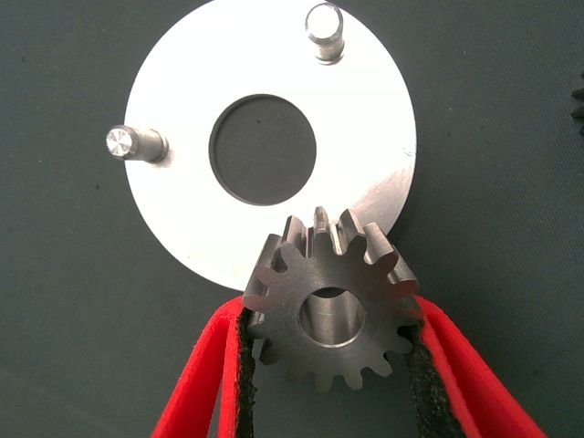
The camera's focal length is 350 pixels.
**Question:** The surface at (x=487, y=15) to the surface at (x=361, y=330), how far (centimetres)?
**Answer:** 14.7

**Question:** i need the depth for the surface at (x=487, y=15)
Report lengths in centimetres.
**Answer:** 14.6

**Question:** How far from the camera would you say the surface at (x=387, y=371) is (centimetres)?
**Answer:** 8.1

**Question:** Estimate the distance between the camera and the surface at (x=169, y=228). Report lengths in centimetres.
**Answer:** 17.3

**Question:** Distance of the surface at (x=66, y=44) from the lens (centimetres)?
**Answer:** 17.0

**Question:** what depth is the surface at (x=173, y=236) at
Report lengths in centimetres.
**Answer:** 17.4

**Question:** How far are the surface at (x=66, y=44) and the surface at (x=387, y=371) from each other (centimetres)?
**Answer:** 20.2

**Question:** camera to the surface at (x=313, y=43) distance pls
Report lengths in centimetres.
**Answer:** 13.3

